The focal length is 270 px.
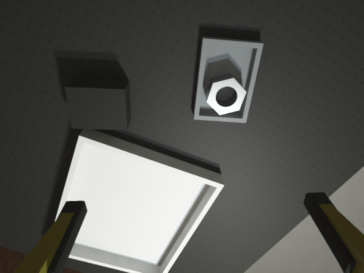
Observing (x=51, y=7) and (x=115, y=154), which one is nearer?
(x=51, y=7)

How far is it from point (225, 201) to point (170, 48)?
0.776 feet

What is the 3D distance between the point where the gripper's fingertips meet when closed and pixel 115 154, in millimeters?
237

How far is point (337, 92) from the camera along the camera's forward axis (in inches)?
12.46

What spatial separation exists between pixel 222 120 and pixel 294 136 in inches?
4.07

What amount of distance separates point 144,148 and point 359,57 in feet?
0.899

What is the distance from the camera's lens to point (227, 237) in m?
0.438

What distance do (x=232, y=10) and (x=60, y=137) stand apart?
0.835ft

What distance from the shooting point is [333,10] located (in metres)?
0.273

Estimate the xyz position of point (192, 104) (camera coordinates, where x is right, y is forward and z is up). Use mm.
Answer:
(13, 322, 38)

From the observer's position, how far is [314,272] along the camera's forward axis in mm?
1545

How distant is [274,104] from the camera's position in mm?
323

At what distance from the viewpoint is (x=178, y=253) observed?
421 mm

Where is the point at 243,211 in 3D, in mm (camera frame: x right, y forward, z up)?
(94, 410, -116)

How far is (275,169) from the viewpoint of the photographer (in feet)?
1.218

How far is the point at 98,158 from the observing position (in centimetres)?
35.4

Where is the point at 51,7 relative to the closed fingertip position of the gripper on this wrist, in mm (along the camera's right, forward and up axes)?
(-139, 134, 163)

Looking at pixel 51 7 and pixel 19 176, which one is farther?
pixel 19 176

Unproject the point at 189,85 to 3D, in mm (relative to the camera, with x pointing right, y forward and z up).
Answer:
(9, 310, 59)

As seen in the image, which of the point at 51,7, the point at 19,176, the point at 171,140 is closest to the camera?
the point at 51,7

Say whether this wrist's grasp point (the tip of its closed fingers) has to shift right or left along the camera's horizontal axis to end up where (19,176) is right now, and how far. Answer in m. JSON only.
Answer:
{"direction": "left", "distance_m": 0.233}

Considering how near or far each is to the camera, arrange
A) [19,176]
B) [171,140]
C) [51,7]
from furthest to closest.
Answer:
[19,176] → [171,140] → [51,7]

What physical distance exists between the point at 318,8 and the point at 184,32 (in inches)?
5.46

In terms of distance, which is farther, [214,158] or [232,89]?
[214,158]

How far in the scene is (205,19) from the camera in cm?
27.5

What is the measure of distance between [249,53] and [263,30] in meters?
0.027
